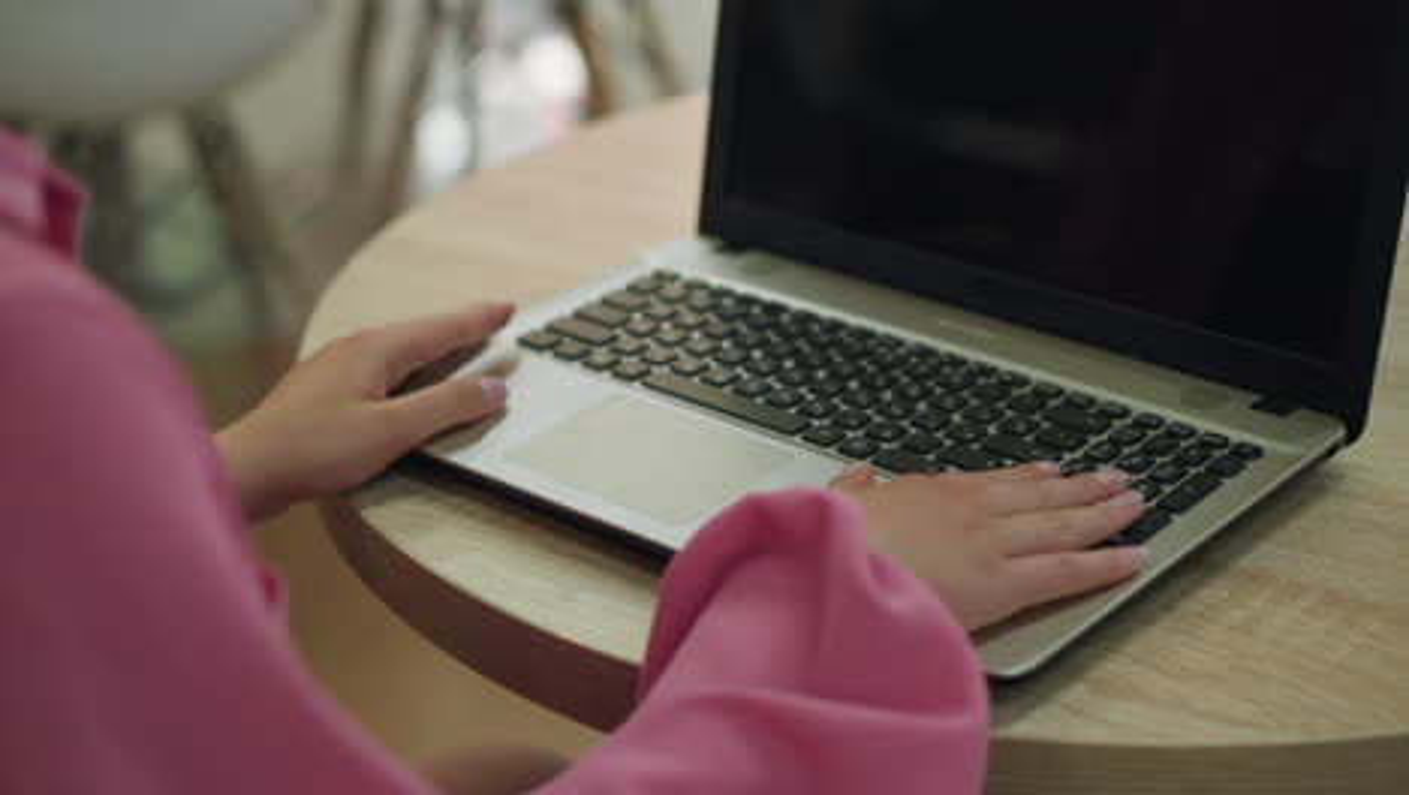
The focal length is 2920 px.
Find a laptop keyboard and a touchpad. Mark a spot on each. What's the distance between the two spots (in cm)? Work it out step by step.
Laptop keyboard: at (880, 392), depth ≈ 134.9 cm
Touchpad: at (651, 459), depth ≈ 129.1 cm
Offset in the image plane ≈ 10.9 cm
Depth offset = 134.9 − 129.1 = 5.8 cm
Total distance = √(offset in the image plane² + depth offset²) = √(10.9² + 5.8²) = 12.3 cm
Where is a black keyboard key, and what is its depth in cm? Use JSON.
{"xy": [727, 405], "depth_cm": 133.8}
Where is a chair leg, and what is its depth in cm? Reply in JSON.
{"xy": [248, 221], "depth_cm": 291.8}
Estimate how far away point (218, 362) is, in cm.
281.0
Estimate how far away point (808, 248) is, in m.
1.486
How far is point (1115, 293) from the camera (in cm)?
137.9
